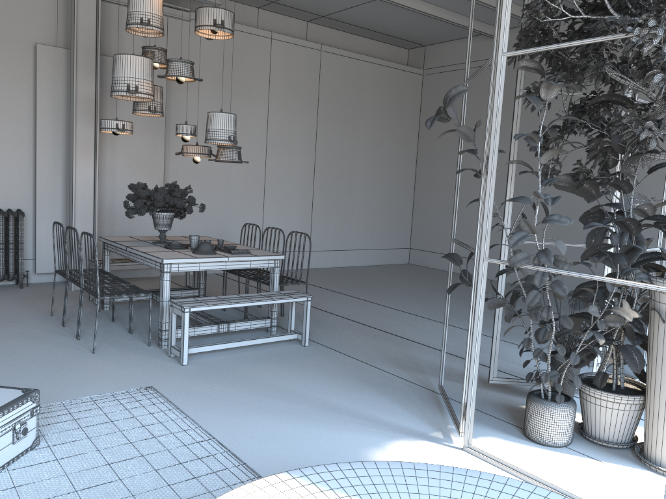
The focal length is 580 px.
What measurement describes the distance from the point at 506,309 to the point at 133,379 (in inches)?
105

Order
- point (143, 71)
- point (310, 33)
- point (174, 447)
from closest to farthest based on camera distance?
point (174, 447) → point (143, 71) → point (310, 33)

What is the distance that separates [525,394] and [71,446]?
3.16 m

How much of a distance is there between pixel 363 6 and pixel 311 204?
332 centimetres

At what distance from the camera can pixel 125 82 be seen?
547 cm

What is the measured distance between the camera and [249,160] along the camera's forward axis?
924cm

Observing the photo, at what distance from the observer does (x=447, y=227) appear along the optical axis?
1100 centimetres

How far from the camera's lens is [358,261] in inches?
431

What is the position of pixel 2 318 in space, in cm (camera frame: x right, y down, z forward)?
(-324, 68, 567)

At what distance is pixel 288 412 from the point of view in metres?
3.78

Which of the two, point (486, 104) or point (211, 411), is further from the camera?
point (486, 104)

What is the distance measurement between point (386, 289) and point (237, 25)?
4621 mm

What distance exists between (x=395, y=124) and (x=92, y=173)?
19.4 ft

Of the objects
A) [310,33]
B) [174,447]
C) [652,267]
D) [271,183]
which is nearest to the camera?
[174,447]

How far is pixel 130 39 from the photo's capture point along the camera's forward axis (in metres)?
7.87

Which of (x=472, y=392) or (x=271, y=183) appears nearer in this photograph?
(x=472, y=392)

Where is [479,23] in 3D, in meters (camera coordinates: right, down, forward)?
(2.41, -3.73, 9.49)

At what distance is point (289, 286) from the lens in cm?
840

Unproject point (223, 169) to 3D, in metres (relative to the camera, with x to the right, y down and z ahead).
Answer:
(-1.71, -1.25, 8.97)

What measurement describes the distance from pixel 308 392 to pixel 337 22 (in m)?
7.73

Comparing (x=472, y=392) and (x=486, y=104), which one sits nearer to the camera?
(x=472, y=392)

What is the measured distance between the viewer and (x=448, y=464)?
3197 millimetres

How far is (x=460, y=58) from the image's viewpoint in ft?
35.0
